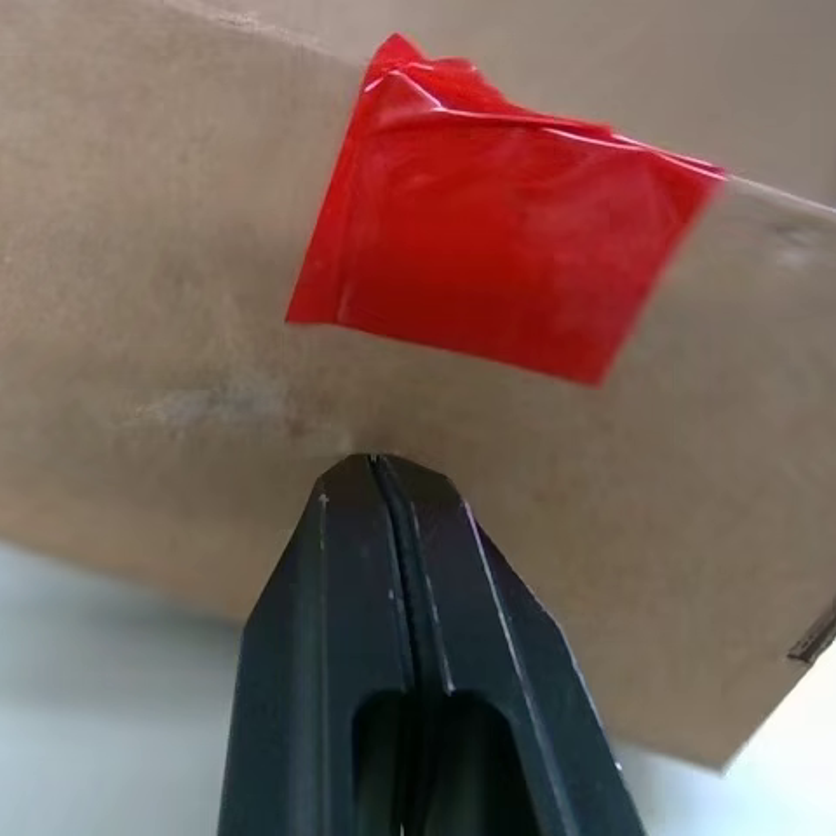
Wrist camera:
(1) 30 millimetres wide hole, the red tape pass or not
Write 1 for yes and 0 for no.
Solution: 0
